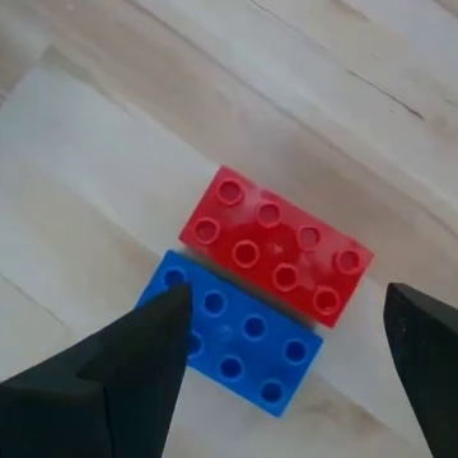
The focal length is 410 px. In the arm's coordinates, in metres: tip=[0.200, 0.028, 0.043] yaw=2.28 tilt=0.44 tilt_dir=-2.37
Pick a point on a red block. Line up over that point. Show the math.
Red block: at (276, 260)
Spot straight below the gripper: (285, 292)
Offset right in the picture ≈ -0.002 m
Offset up in the picture ≈ 0.011 m
Picture right, in the arm's axes = (cos(yaw), sin(yaw)) = (cos(2.28), sin(2.28)) = (-0.651, 0.759)
Picture up, in the arm's axes = (-sin(yaw), cos(yaw)) = (-0.759, -0.651)
Move = offset right × picture right + offset up × picture up = -0.002 × (-0.651, 0.759) + 0.011 × (-0.759, -0.651) = (-0.007, -0.009) m
New position = tip + move = (0.200, 0.028) + (-0.007, -0.009) = (0.193, 0.019) m
Distance to move = √((-0.007)² + (-0.009)²) = 0.011 m
Lined up to begin with (within 0.02 m)? 0.011 < 0.02, so yes
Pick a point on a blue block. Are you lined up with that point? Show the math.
Blue block: at (244, 342)
Spot straight below the gripper: (285, 292)
Offset right in the picture ≈ -0.014 m
Offset up in the picture ≈ -0.017 m
Picture right, in the arm's axes = (cos(yaw), sin(yaw)) = (cos(2.28), sin(2.28)) = (-0.651, 0.759)
Picture up, in the arm's axes = (-sin(yaw), cos(yaw)) = (-0.759, -0.651)
Move = offset right × picture right + offset up × picture up = -0.014 × (-0.651, 0.759) + (-0.017) × (-0.759, -0.651) = (0.022, 0.000) m
New position = tip + move = (0.200, 0.028) + (0.022, 0.000) = (0.222, 0.028) m
Distance to move = √(0.022² + 0.000²) = 0.022 m
Lined up (within 0.02 m)? 0.022 ≥ 0.02, so no
